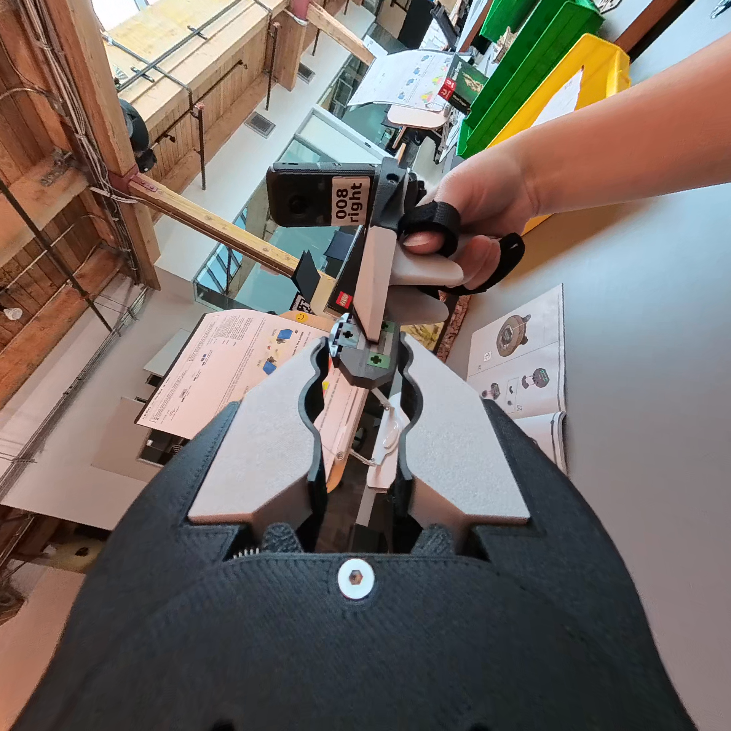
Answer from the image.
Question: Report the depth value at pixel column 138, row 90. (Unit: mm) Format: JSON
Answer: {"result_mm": 3199}

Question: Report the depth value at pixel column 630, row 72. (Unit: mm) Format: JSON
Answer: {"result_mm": 484}

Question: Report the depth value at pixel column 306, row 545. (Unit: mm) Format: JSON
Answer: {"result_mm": 542}

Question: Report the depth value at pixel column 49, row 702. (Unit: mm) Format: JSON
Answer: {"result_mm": 41}

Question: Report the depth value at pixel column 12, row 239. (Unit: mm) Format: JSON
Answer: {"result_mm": 2420}

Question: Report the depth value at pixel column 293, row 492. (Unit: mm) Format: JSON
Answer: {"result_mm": 69}

